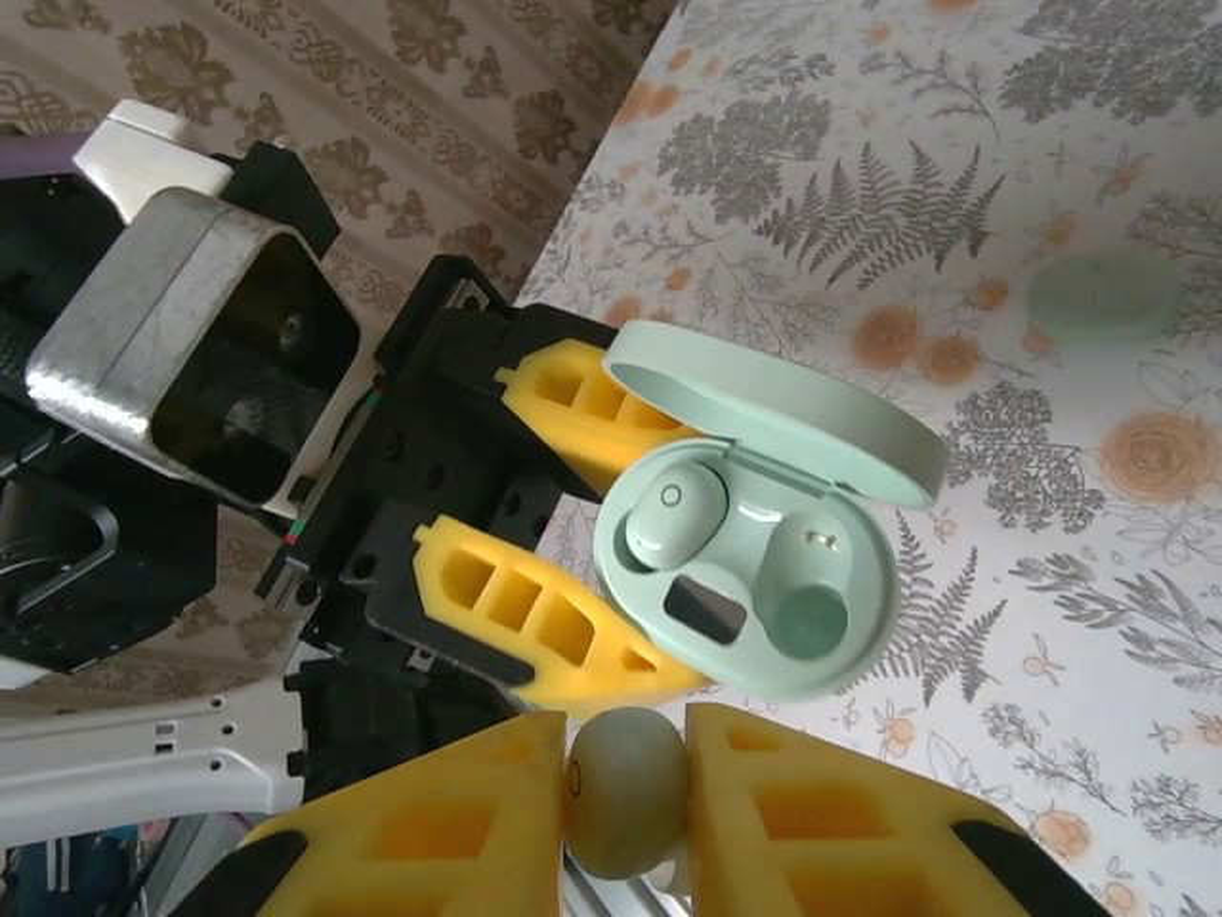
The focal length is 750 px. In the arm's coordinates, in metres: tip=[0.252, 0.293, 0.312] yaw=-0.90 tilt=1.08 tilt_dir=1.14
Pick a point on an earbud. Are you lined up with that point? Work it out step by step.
Earbud: at (680, 511)
Where the gripper would land if it went straight down: (626, 742)
Gap right in the picture ≈ -0.011 m, after correcting for the viewing angle (in raw pixels, the point is right of the landing spot)
Gap up in the picture ≈ 0.043 m
Picture right, in the arm's axes = (cos(yaw), sin(yaw)) = (cos(-0.90), sin(-0.90)) = (0.622, -0.783)
Picture up, in the arm's axes = (-sin(yaw), cos(yaw)) = (0.783, 0.622)
Move = gap right × picture right + gap up × picture up = -0.011 × (0.622, -0.783) + 0.043 × (0.783, 0.622) = (0.027, 0.035) m
New position = tip + move = (0.252, 0.293) + (0.027, 0.035) = (0.279, 0.328) m
Length of the move = √(0.027² + 0.035²) = 0.044 m
Lined up (within 0.02 m)? 0.044 ≥ 0.02, so no
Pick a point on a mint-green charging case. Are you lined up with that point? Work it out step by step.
Mint-green charging case: at (783, 610)
Where the gripper would land if it went straight down: (626, 742)
Gap right in the picture ≈ 0.003 m
Gap up in the picture ≈ 0.025 m
Picture right, in the arm's axes = (cos(yaw), sin(yaw)) = (cos(-0.90), sin(-0.90)) = (0.622, -0.783)
Picture up, in the arm's axes = (-sin(yaw), cos(yaw)) = (0.783, 0.622)
Move = gap right × picture right + gap up × picture up = 0.003 × (0.622, -0.783) + 0.025 × (0.783, 0.622) = (0.021, 0.013) m
New position = tip + move = (0.252, 0.293) + (0.021, 0.013) = (0.273, 0.306) m
Length of the move = √(0.021² + 0.013²) = 0.025 m
Lined up (within 0.02 m)? 0.025 ≥ 0.02, so no
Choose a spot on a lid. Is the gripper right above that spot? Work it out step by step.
Lid: at (787, 411)
Where the gripper would land if it went straight down: (626, 742)
Gap right in the picture ≈ 0.024 m
Gap up in the picture ≈ 0.041 m
Picture right, in the arm's axes = (cos(yaw), sin(yaw)) = (cos(-0.90), sin(-0.90)) = (0.622, -0.783)
Picture up, in the arm's axes = (-sin(yaw), cos(yaw)) = (0.783, 0.622)
Move = gap right × picture right + gap up × picture up = 0.024 × (0.622, -0.783) + 0.041 × (0.783, 0.622) = (0.047, 0.007) m
New position = tip + move = (0.252, 0.293) + (0.047, 0.007) = (0.299, 0.300) m
Length of the move = √(0.047² + 0.007²) = 0.048 m
Lined up (within 0.02 m)? 0.048 ≥ 0.02, so no
